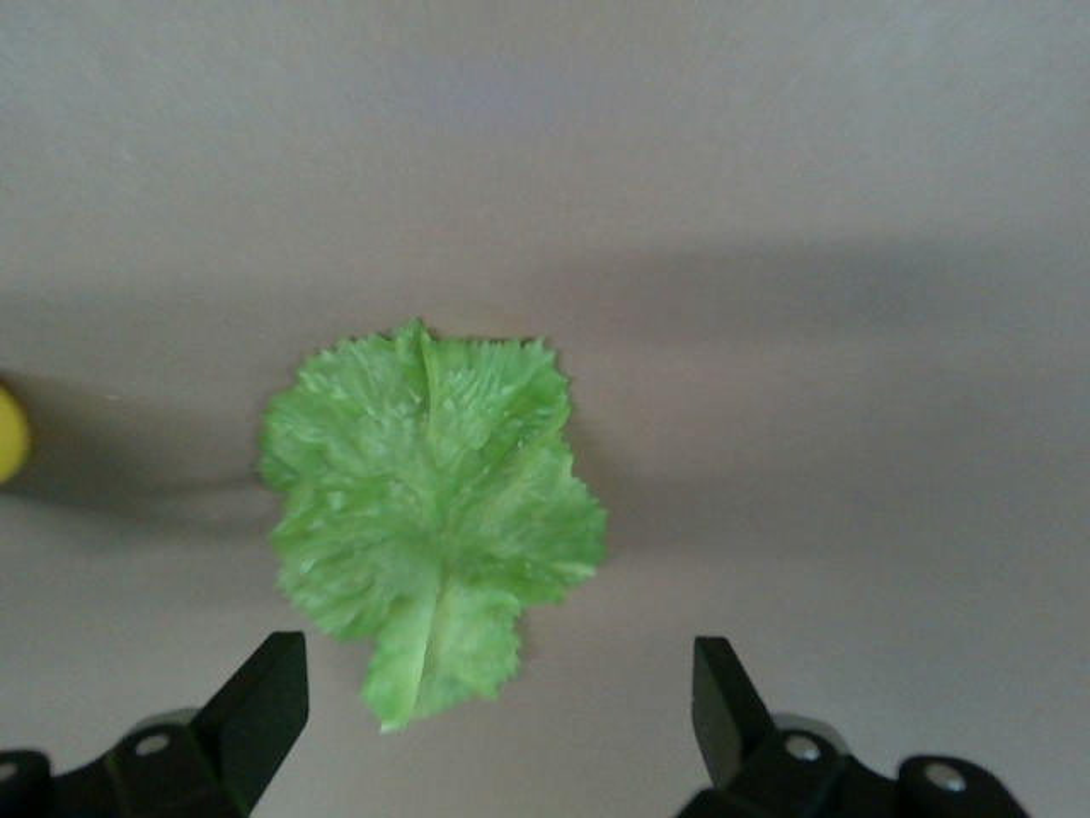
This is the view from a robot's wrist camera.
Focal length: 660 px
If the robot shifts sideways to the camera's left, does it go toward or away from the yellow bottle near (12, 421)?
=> toward
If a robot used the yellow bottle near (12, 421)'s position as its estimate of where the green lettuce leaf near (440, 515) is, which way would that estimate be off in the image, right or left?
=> left
